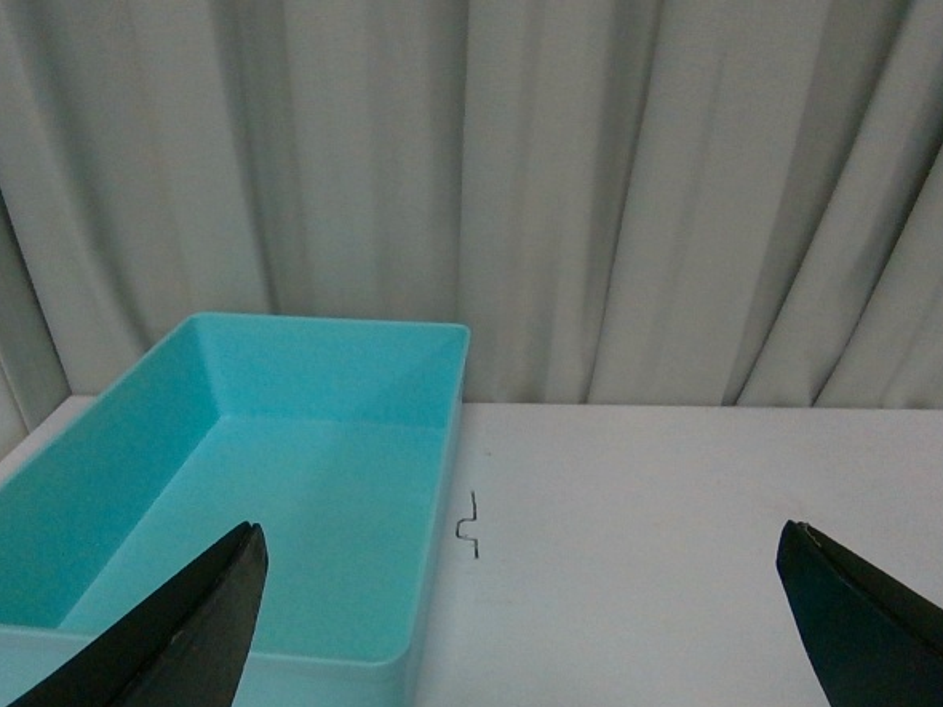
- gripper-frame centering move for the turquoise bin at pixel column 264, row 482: Left: 16.2 cm, down: 24.9 cm
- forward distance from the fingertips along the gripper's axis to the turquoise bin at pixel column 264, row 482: 33.1 cm
